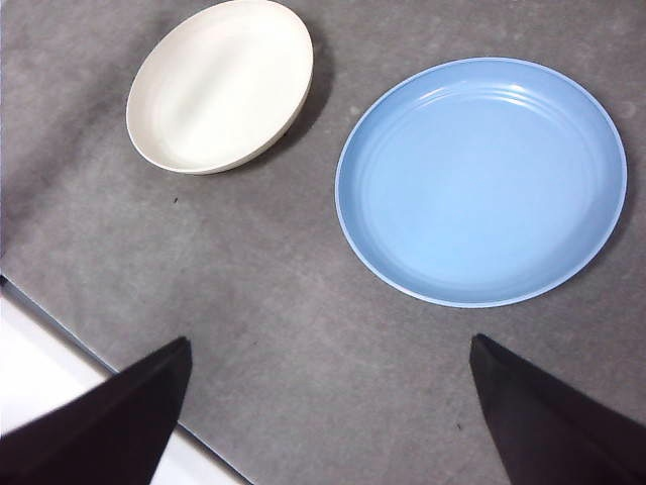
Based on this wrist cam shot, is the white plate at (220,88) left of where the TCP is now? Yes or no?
yes
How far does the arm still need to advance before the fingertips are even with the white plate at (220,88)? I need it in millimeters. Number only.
388
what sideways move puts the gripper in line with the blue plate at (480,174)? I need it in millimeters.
114 right
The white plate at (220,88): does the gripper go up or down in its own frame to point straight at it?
up
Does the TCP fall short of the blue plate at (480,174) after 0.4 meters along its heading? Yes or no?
no
